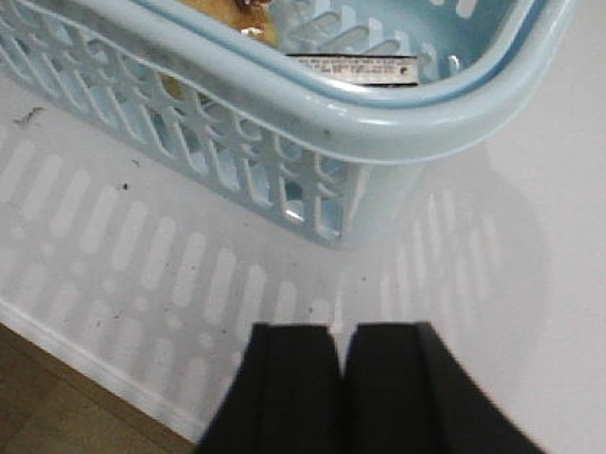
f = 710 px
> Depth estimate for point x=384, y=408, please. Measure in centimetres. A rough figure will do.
9 centimetres
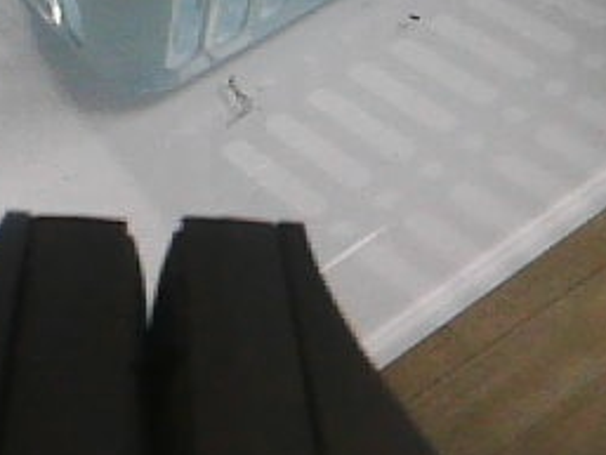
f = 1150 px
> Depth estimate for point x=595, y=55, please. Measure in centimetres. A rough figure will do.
44 centimetres
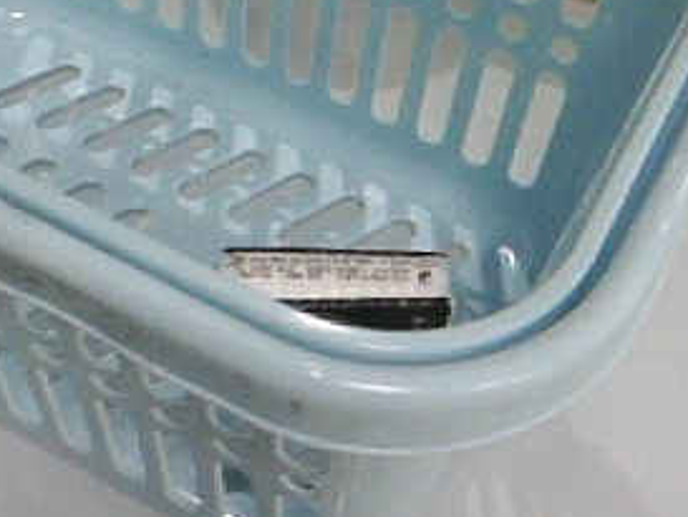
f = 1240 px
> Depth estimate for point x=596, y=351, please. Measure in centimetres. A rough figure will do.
24 centimetres
